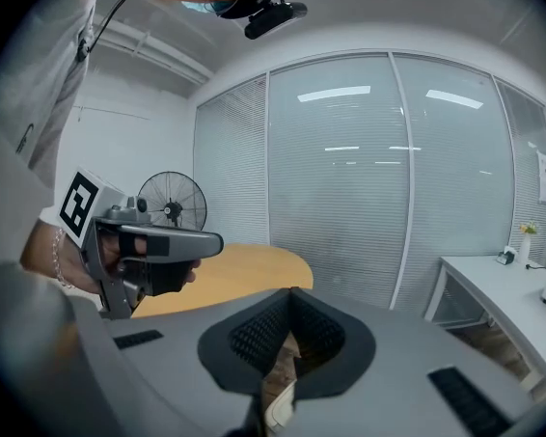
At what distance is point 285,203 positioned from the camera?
1.19m

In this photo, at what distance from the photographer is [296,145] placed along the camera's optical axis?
1074 mm

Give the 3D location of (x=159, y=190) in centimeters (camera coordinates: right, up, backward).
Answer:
(-112.5, 27.2, -127.2)

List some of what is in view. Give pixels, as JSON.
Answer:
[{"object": "white bin", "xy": [279, 407]}]

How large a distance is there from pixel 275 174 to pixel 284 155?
0.17 metres

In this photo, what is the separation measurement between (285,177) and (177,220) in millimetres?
1147

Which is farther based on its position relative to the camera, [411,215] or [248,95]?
[248,95]

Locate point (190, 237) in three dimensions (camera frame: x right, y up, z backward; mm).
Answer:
(-79, -18, -133)

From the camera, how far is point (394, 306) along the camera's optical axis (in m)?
0.86

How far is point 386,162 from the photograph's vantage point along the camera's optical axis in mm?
792

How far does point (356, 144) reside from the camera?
87.0cm

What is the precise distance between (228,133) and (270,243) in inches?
46.57

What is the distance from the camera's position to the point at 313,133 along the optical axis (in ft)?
3.27

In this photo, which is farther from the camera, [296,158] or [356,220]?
[296,158]

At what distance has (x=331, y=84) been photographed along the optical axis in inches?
33.85

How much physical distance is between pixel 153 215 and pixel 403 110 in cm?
227.3

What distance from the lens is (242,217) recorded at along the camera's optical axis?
1426 millimetres

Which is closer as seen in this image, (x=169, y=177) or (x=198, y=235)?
(x=198, y=235)
